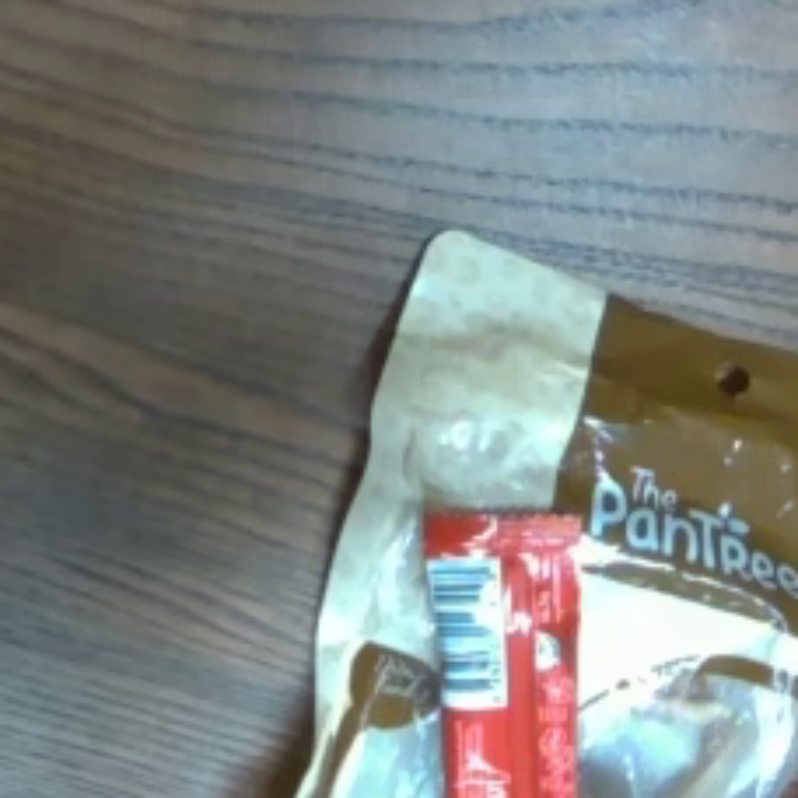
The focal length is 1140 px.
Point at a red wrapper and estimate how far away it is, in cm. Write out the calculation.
Location: (498, 554)
Opposite edges: (446, 728), (575, 728)
Size in pixels = 575 - 446 = 129 px
True size ~ 2.8 cm
Depth = focal length * true size / size in pixels = 1140 * 2.8 / 129 = 24.7 cm
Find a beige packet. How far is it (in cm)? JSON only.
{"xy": [778, 495], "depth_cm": 25.8}
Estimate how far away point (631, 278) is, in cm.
26.8
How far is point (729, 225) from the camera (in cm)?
26.8
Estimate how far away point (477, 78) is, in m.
0.259
